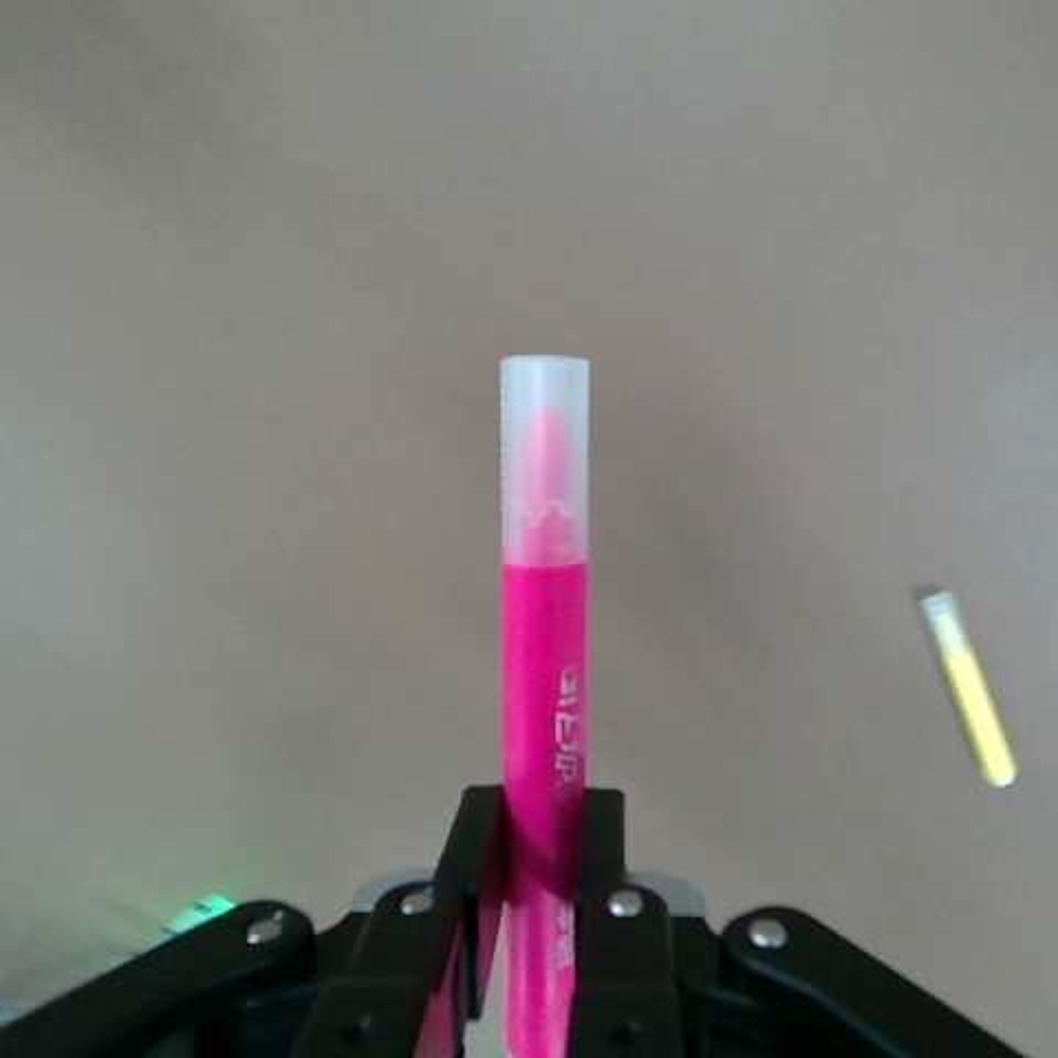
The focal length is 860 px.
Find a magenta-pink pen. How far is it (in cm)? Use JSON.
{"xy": [545, 640], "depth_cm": 13.9}
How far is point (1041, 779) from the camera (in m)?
0.506
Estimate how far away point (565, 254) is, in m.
0.398
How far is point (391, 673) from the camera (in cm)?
49.9
